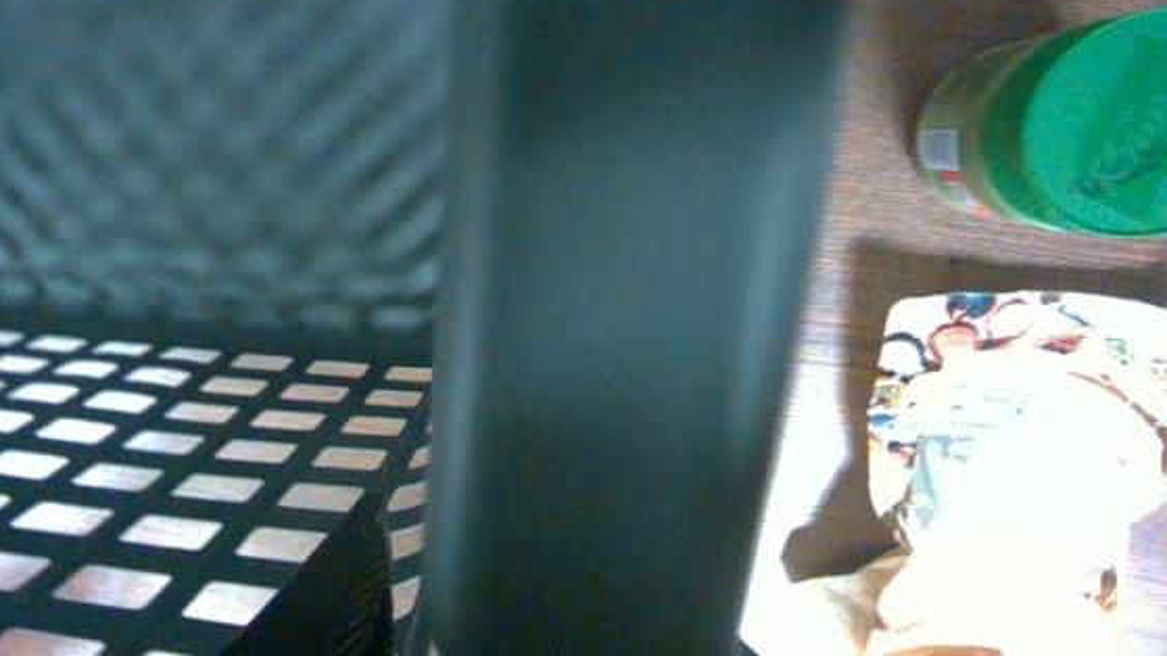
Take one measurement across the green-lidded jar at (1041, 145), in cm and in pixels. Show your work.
Physical span ≈ 5.9 cm
Opposite edges: (1041, 38), (1041, 226)
Span in pixels = 226 - 38 = 188 px
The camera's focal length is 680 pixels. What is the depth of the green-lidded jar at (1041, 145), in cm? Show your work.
Depth = focal length × physical span / span in pixels = 680 × 5.9 / 188 = 21.3 cm
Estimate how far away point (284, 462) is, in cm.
23.6
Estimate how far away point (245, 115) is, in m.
0.314
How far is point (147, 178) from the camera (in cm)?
32.9
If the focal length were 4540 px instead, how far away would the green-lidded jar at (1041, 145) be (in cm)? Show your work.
Depth = focal length × physical span / span in pixels = 4540 × 5.9 / 188 = 142.5 cm
